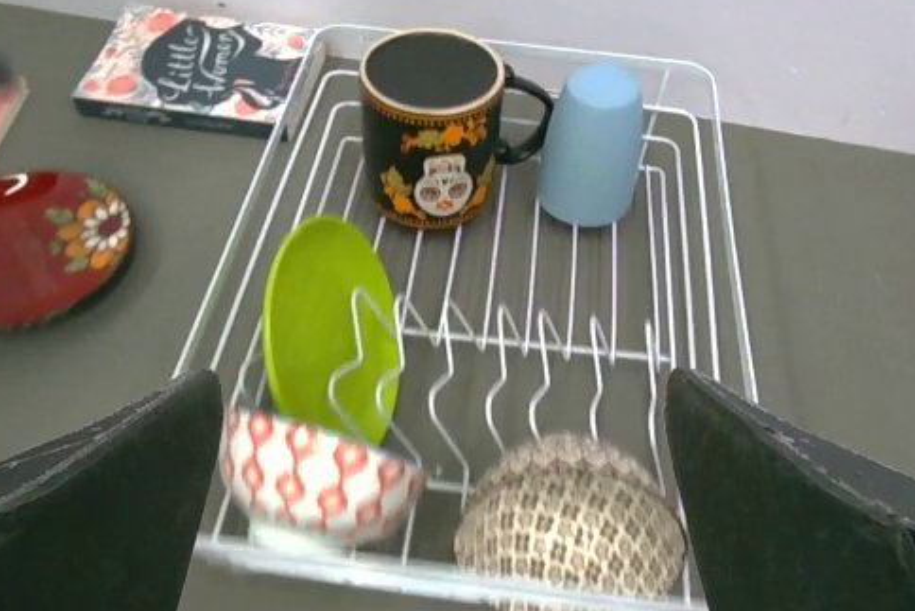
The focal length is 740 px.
Compared with the spot now at the image centre, does the book at (199, 65) slip out of the picture earlier or later when the camera turns left?
Answer: later
Consider two statements: the book at (199, 65) is to the right of the pale blue cup at (594, 142), and the book at (199, 65) is to the left of the pale blue cup at (594, 142). Which statement holds, the second claim or the first claim?
Answer: the second claim
